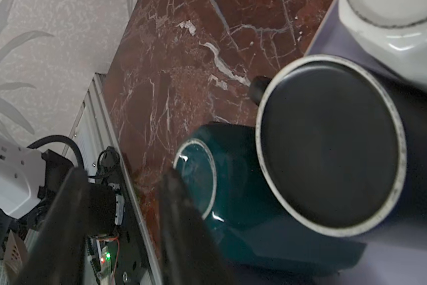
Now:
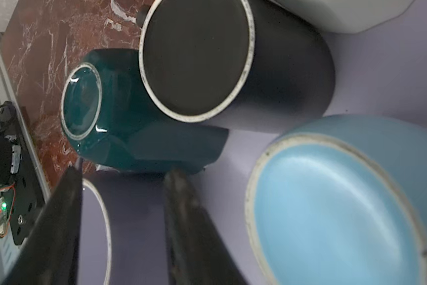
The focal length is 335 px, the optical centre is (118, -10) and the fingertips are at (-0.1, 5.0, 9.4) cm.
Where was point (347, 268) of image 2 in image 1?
out of view
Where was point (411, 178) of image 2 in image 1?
out of view
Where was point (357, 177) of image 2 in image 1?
out of view
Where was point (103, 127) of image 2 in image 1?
[219, 215]
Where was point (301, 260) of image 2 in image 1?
out of view
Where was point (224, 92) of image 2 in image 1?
[368, 208]
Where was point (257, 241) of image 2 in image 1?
out of view
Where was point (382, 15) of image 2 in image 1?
out of view
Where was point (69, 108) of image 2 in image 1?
[181, 185]
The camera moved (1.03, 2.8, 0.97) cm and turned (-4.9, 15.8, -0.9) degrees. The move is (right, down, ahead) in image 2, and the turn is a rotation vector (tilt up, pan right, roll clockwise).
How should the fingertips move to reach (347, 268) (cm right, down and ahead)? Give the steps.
In image 1: out of view, so can't triangulate
Depth ≈ 10.3 cm
Right of the camera ≈ 7.1 cm
Down from the camera ≈ 8.0 cm
From the fingertips = (right, down, depth) - fingertips = (7.1, 8.0, 10.3) - (-0.1, 5.0, 9.4) = (7.2, 3.0, 0.9) cm
Between the fingers? no
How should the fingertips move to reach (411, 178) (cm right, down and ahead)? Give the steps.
In image 1: out of view, so can't triangulate
Depth ≈ 10.4 cm
Right of the camera ≈ 9.1 cm
Down from the camera ≈ 5.5 cm
From the fingertips = (right, down, depth) - fingertips = (9.1, 5.5, 10.4) - (-0.1, 5.0, 9.4) = (9.2, 0.5, 1.0) cm
Between the fingers? no
